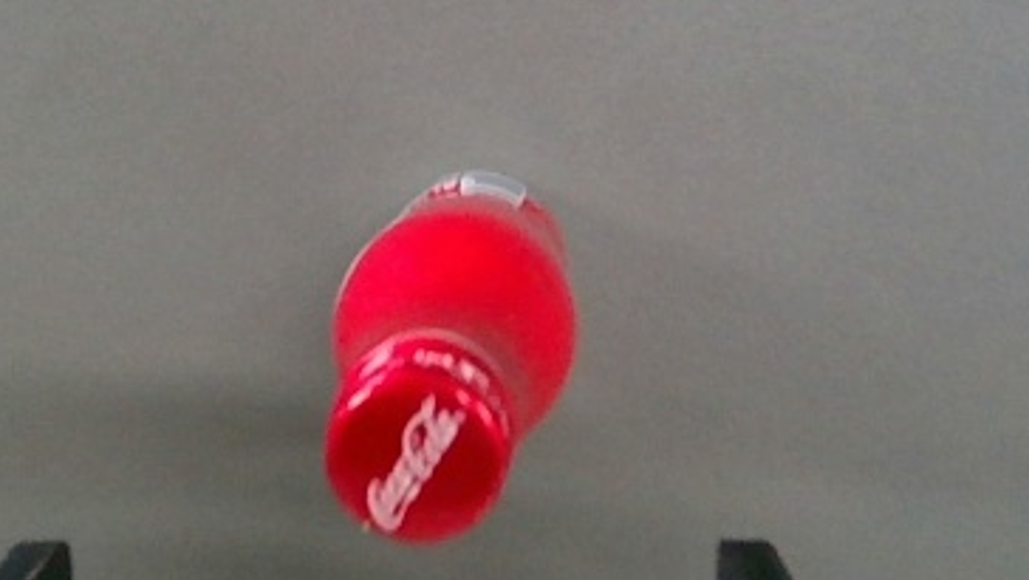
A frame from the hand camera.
> distance from camera to the bottle at (453, 323) in centimetres? Answer in a sentence.
In this image, the depth of the bottle at (453, 323) is roughly 16.7 centimeters.
> In this image, is the red cap at (422, 437) narrower than 6.7 centimeters?
Yep
